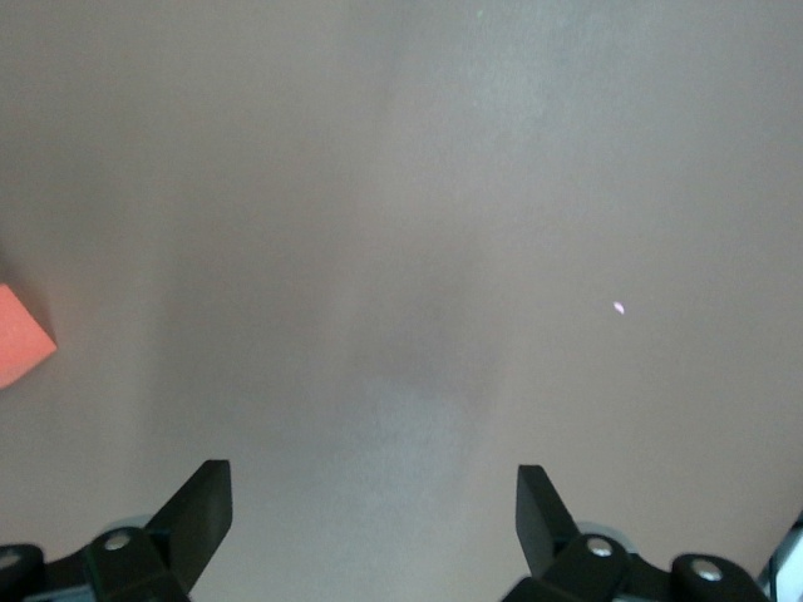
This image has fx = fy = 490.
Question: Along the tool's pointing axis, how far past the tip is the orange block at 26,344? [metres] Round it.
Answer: Around 0.20 metres to go.

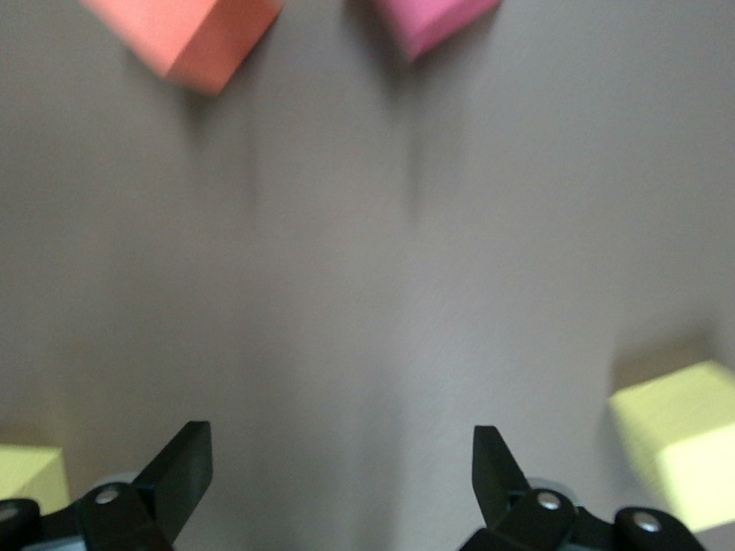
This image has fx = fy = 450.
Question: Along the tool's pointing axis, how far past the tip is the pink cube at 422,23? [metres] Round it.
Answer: Around 0.04 metres to go.

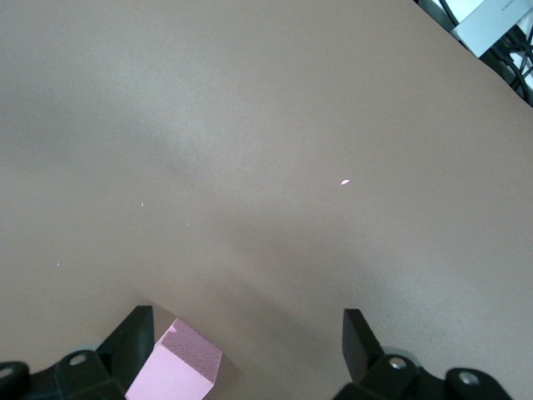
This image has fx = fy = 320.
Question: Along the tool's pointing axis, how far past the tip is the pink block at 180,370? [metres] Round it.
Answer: Around 0.11 metres to go.

